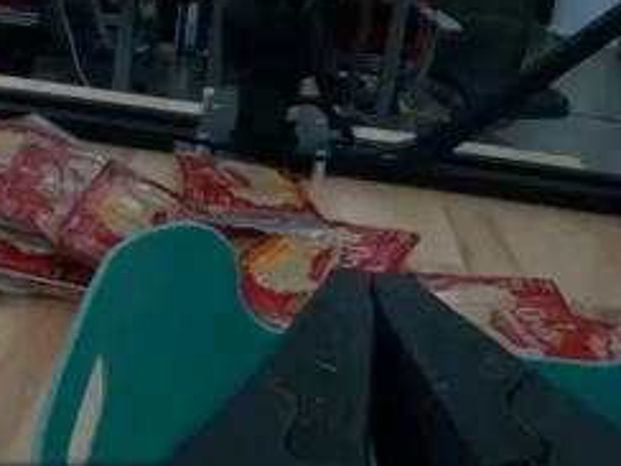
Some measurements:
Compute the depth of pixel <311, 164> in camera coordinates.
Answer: 764 millimetres.
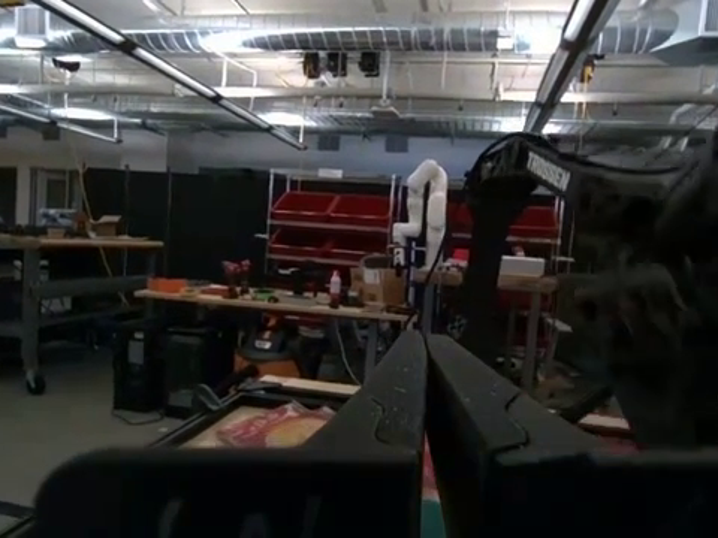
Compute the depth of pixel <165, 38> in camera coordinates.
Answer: 3773 millimetres.
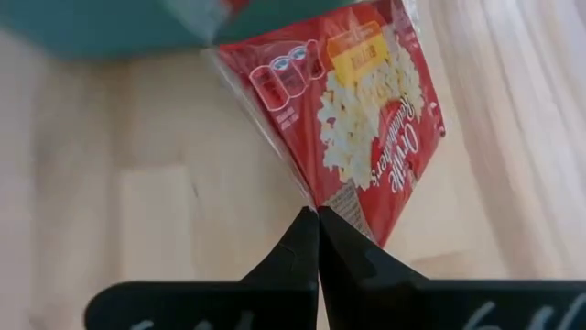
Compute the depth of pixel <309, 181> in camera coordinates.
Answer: 111 millimetres.
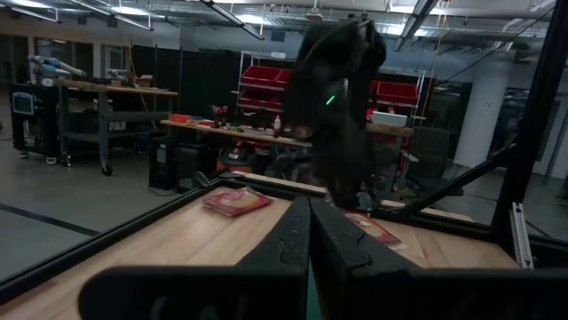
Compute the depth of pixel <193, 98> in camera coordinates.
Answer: 4588 millimetres.
